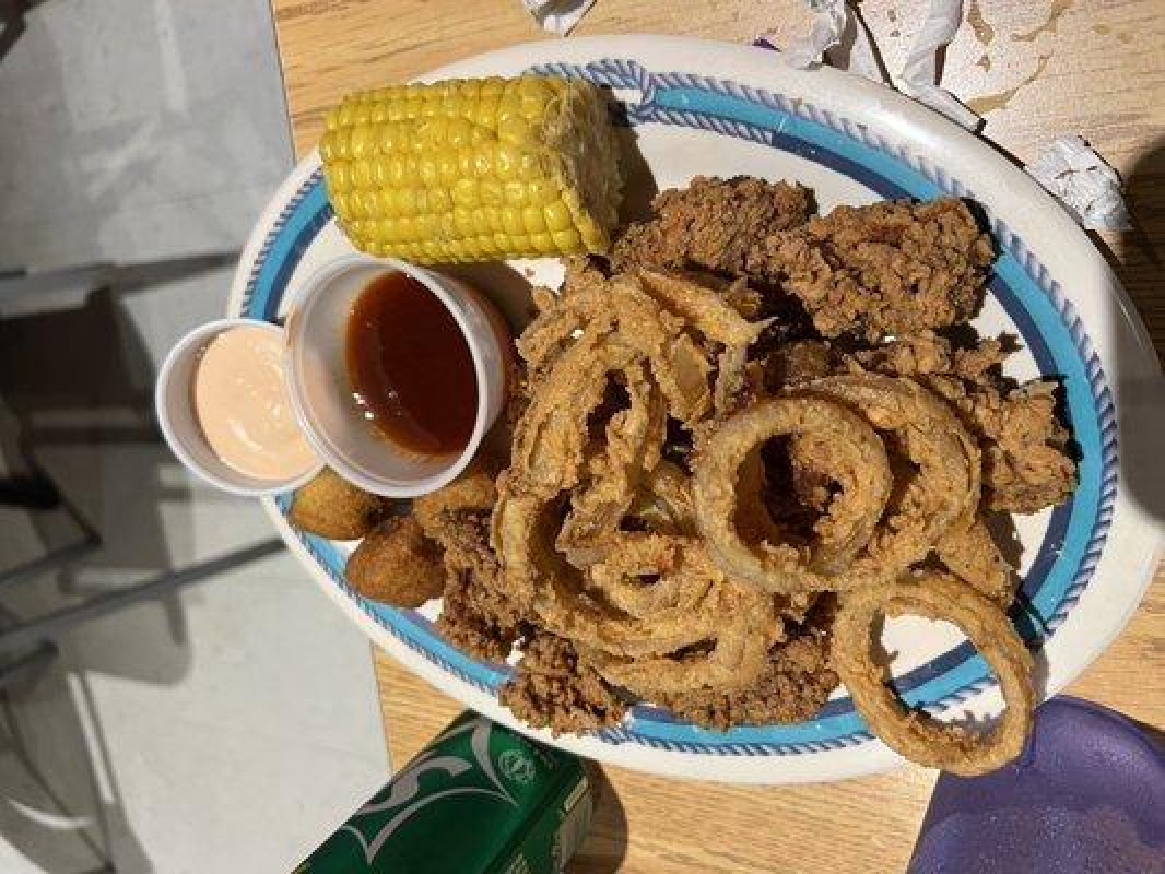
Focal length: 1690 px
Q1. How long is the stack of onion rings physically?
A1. 17.4 centimetres

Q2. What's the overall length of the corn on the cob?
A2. 9.3 centimetres

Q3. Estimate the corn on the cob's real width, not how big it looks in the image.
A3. 5.7 centimetres

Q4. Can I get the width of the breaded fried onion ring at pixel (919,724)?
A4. 7.3 centimetres

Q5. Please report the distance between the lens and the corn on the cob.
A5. 53.1 centimetres

